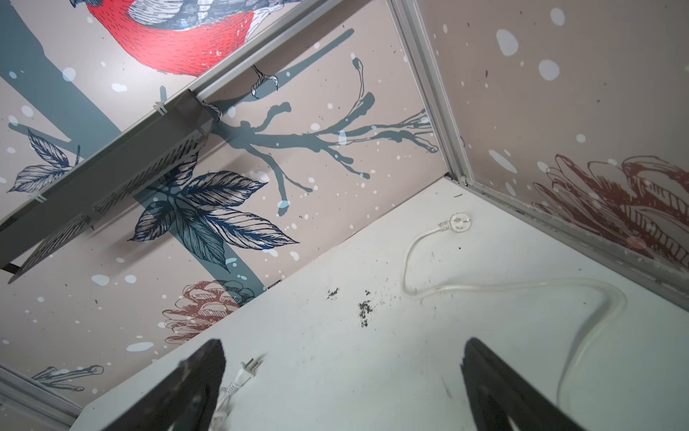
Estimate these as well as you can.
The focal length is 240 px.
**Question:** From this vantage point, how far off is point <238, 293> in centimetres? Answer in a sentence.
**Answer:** The depth of point <238, 293> is 64.3cm.

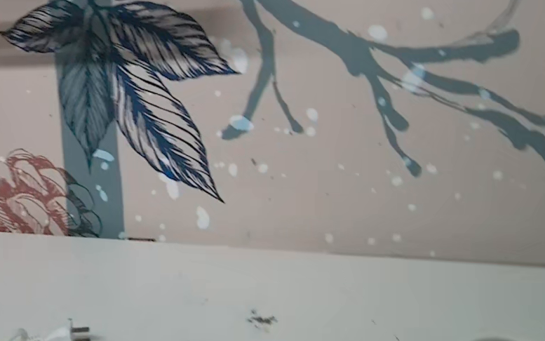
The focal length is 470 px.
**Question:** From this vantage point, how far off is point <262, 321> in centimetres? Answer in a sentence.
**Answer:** The depth of point <262, 321> is 49.9cm.

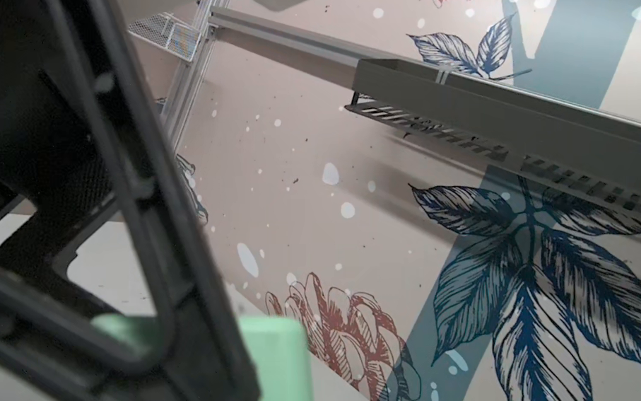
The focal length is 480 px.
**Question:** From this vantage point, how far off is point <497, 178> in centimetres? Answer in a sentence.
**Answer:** The depth of point <497, 178> is 70.3cm.

